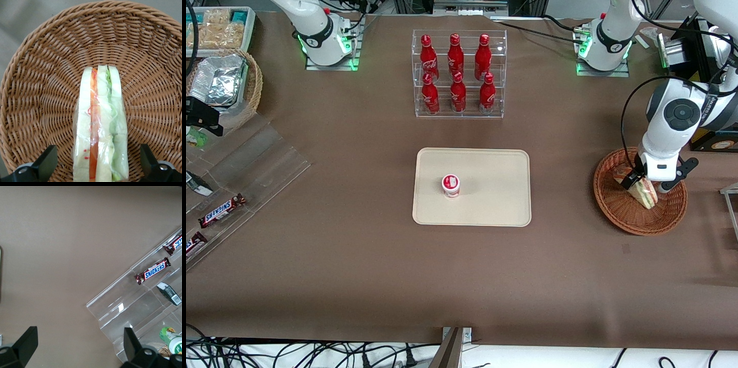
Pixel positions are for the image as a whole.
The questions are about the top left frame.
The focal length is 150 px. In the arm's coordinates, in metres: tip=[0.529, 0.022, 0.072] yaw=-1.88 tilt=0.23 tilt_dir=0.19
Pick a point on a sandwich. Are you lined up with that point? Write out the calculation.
Sandwich: pixel (99, 132)
Spot straight below the gripper: (97, 140)
Gap right in the image ≈ 0.007 m
Gap up in the image ≈ 0.014 m
Image right, in the arm's axes = (cos(yaw), sin(yaw)) = (cos(-1.88), sin(-1.88)) = (-0.304, -0.953)
Image up, in the arm's axes = (-sin(yaw), cos(yaw)) = (0.953, -0.304)
Move = gap right × image right + gap up × image up = 0.007 × (-0.304, -0.953) + 0.014 × (0.953, -0.304) = (0.011, -0.011) m
Target = tip + move = (0.529, 0.022) + (0.011, -0.011) = (0.540, 0.011) m
Length of the move = √(0.011² + (-0.011)²) = 0.016 m
Lined up (within 0.02 m)? 0.016 < 0.02, so yes
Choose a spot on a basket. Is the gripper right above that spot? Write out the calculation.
Basket: pixel (168, 76)
Spot straight below the gripper: (97, 140)
Gap right in the image ≈ 0.096 m
Gap up in the image ≈ 0.078 m
Image right, in the arm's axes = (cos(yaw), sin(yaw)) = (cos(-1.88), sin(-1.88)) = (-0.304, -0.953)
Image up, in the arm's axes = (-sin(yaw), cos(yaw)) = (0.953, -0.304)
Move = gap right × image right + gap up × image up = 0.096 × (-0.304, -0.953) + 0.078 × (0.953, -0.304) = (0.045, -0.115) m
Target = tip + move = (0.529, 0.022) + (0.045, -0.115) = (0.574, -0.093) m
Length of the move = √(0.045² + (-0.115)²) = 0.123 m
Lined up (within 0.02 m)? 0.123 ≥ 0.02, so no
